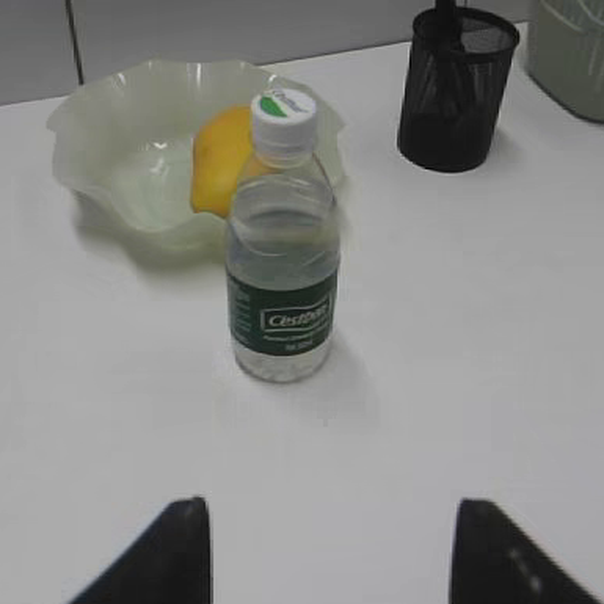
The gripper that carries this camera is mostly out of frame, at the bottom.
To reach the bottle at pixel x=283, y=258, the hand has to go left.
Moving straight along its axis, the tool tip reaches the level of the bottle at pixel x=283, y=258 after 28cm.
